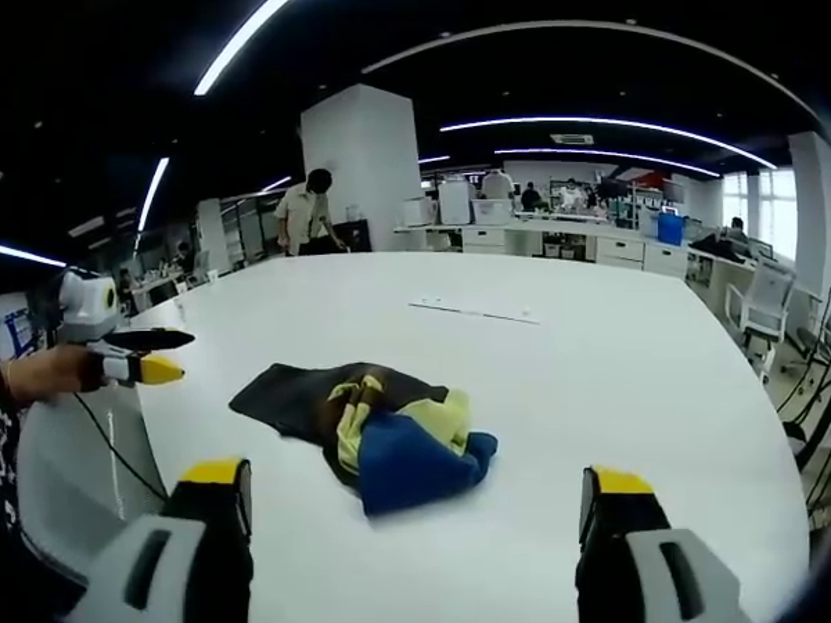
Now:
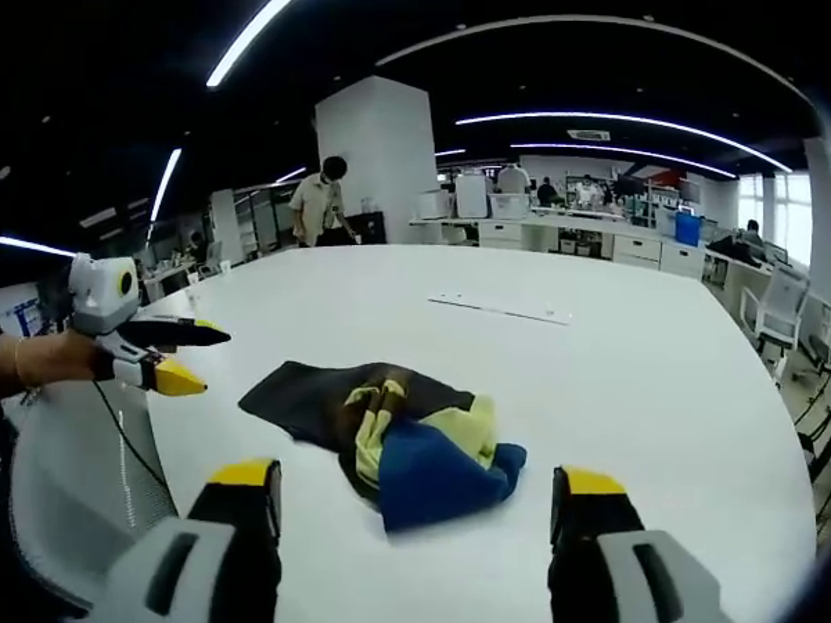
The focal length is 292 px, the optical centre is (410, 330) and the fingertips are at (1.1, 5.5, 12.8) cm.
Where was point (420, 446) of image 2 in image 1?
[396, 436]
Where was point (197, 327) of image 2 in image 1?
[182, 333]
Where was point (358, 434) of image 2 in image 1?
[339, 425]
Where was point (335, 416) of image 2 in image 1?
[319, 412]
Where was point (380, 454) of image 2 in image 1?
[359, 443]
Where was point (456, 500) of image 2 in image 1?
[430, 485]
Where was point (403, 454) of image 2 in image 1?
[381, 443]
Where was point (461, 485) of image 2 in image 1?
[435, 471]
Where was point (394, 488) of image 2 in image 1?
[373, 474]
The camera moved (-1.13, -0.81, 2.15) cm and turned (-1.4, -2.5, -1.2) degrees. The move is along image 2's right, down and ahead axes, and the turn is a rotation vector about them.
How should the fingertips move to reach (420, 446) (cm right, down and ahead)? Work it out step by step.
Same point in image 1: (396, 436)
Lens distortion: too large to triangulate
Depth ≈ 20.3 cm
Right of the camera ≈ 0.7 cm
Down from the camera ≈ 8.5 cm
From the fingertips = (right, down, depth) − fingertips = (0.7, 8.5, 20.3) − (1.1, 5.5, 12.8) = (-0.4, 3.0, 7.5) cm
Between the fingers? no
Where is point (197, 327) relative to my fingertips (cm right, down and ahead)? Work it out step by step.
Same point in image 1: (182, 333)
Lens distortion: too large to triangulate
Depth ≈ 23.9 cm
Right of the camera ≈ -21.7 cm
Down from the camera ≈ -0.4 cm
From the fingertips = (right, down, depth) − fingertips = (-21.7, -0.4, 23.9) − (1.1, 5.5, 12.8) = (-22.8, -5.9, 11.1) cm
Between the fingers? no
